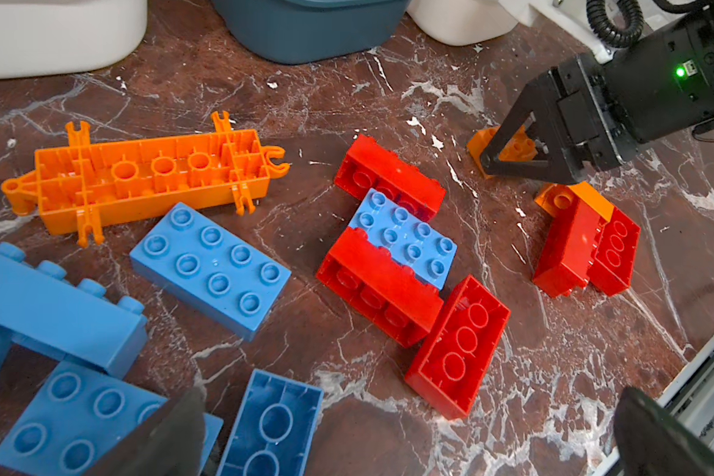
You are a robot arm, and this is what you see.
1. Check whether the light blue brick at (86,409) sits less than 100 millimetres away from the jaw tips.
no
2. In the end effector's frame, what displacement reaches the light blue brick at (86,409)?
116 millimetres left, 49 millimetres down, 39 millimetres forward
